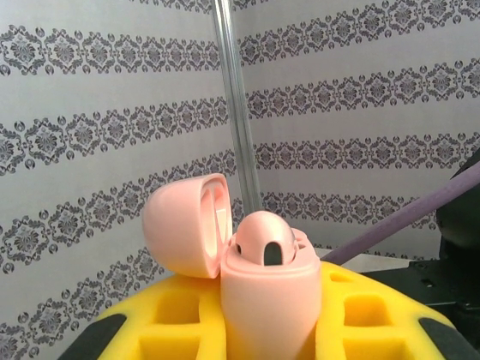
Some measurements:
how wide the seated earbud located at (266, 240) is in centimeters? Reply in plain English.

Just about 1.3 centimetres.

